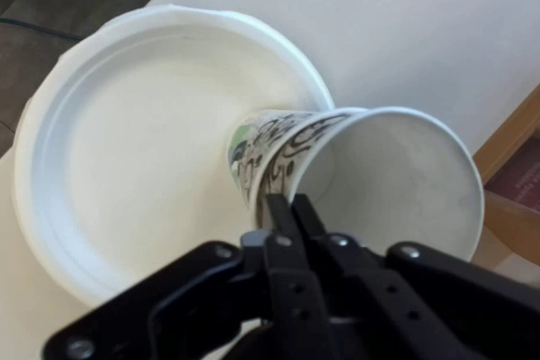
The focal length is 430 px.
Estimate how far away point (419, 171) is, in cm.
19.2
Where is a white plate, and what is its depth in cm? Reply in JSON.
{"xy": [127, 196], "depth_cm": 30.2}
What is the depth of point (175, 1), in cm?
27.4
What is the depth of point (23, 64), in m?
1.050
